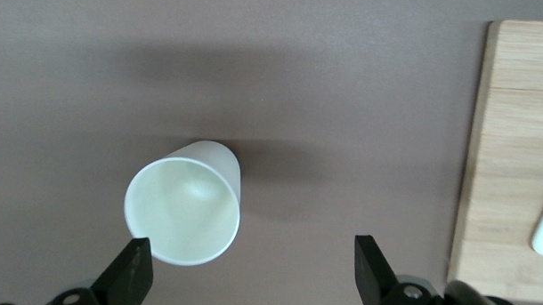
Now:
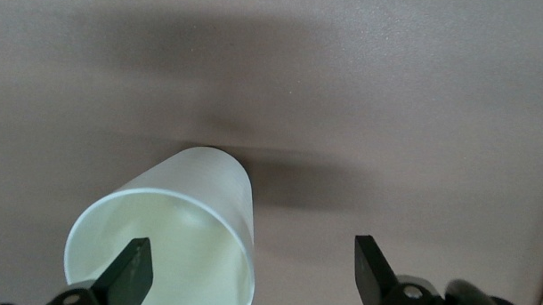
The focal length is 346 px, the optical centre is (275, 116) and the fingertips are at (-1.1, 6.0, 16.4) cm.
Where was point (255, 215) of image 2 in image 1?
[244, 188]
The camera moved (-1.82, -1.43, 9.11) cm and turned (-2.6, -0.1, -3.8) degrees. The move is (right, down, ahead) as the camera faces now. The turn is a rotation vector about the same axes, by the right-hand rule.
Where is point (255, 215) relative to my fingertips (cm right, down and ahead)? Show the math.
Same point in image 1: (244, 188)
Lens distortion: small
Corrected for the turn = (244, 188) rotated by (2.6, 0.1, 3.8) degrees = (241, 170)
Disparity in y = 170 - 215 = -45 px
Pixels from centre = 170 - 116 = 54 px
Depth = (focal length * move down - pixels from centre * move ahead) / disparity = (346 * (-1.43) - 54 * 9.11) / (-45) = (-494.78 - 491.94) / (-45) = -986.72 / (-45) = 21.9 cm
Right of the camera = (x - centre x) * depth / focal length = (255 - 275) * 21.9 / 346 = -1.3 cm
Down from the camera = (y - centre y) * depth / focal length = (215 - 116) * 21.9 / 346 = 6.3 cm
Offset = (right, down, depth) - fingertips = (-1.3, 6.3, 21.9) - (-1.1, 6.0, 16.4) = (-0.2, 0.3, 5.5) cm
If I closed now, would that point be between the fingertips? no
